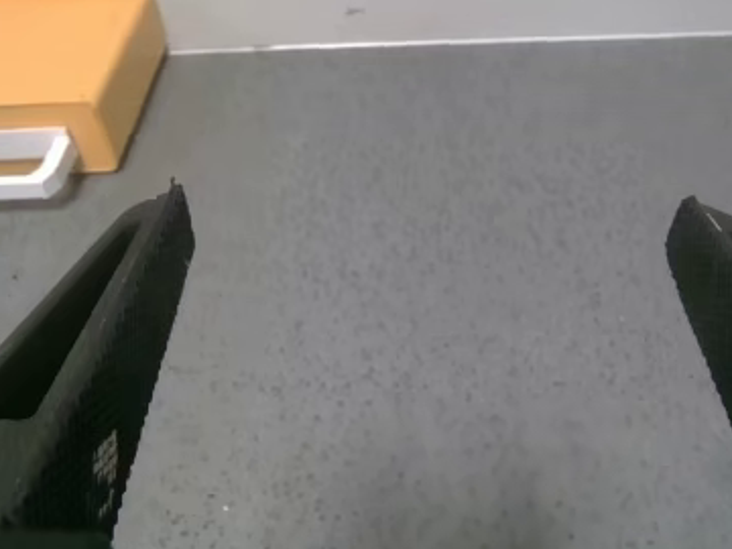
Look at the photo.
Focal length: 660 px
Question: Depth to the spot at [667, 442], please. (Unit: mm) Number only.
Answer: 394

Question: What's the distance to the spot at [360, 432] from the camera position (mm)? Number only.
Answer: 410

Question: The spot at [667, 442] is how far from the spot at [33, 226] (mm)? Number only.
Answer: 500

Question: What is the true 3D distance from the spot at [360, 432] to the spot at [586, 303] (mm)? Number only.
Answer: 185

